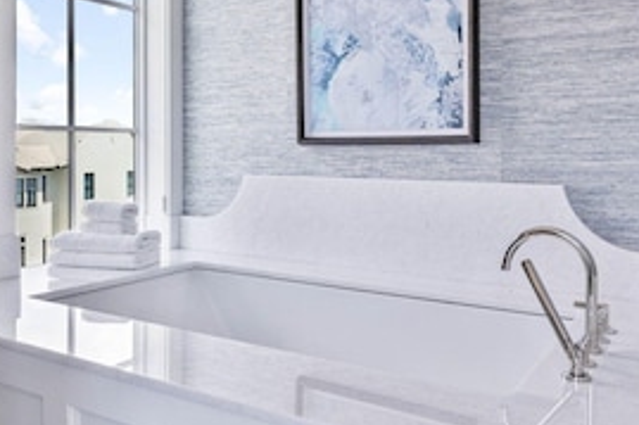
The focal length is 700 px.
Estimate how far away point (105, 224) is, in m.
2.654
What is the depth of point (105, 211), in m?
2.668
